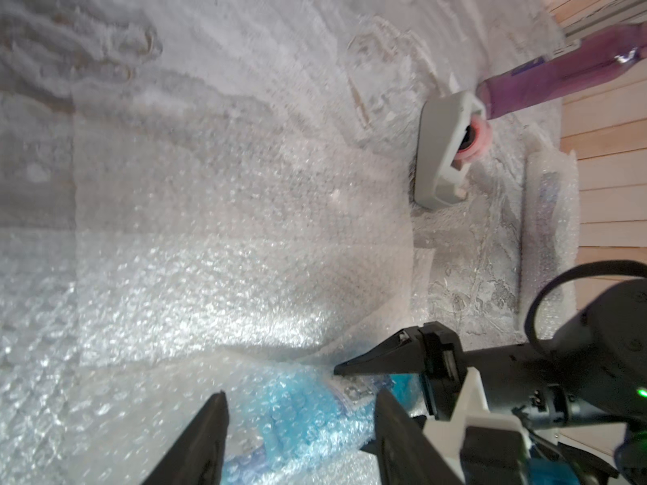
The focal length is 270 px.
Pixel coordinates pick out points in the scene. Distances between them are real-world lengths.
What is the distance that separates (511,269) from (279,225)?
0.46 m

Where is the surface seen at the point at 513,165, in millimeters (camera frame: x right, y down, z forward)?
(320, -122, 494)

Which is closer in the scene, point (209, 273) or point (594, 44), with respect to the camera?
point (209, 273)

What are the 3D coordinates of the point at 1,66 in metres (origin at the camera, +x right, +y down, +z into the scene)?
(-0.170, -0.087, 0.130)

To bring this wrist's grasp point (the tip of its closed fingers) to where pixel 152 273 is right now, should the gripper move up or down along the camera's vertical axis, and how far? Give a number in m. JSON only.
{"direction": "up", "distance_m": 0.033}

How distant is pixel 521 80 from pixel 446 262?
0.765 feet

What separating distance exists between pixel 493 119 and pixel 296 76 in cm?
35.8

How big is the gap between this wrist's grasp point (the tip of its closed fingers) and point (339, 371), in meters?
0.16

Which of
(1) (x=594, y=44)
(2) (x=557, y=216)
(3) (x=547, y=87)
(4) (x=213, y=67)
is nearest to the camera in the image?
(4) (x=213, y=67)

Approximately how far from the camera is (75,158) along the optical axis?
14.9 centimetres

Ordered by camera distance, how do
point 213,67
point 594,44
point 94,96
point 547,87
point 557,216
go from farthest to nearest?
point 557,216, point 547,87, point 594,44, point 213,67, point 94,96

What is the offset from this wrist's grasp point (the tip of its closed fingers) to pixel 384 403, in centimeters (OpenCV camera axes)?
(2.7, -0.5, -0.7)

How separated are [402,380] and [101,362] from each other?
22.5 cm

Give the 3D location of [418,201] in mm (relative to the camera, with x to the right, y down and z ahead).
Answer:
(112, -45, 337)

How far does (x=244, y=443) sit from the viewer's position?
200 mm

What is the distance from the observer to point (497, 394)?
207mm

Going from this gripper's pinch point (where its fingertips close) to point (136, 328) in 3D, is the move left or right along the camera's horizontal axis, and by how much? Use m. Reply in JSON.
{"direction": "left", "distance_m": 0.115}

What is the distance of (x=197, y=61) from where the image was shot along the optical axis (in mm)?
189

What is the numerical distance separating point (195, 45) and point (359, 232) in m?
0.20

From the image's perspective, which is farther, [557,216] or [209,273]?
[557,216]

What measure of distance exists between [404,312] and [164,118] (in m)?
0.30

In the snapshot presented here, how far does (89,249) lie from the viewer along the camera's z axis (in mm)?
153

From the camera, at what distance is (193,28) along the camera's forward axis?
7.35 inches

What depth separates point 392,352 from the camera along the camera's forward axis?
0.23 m

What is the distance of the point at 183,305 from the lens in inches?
7.29

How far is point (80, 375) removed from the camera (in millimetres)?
151

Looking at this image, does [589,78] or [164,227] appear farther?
[589,78]
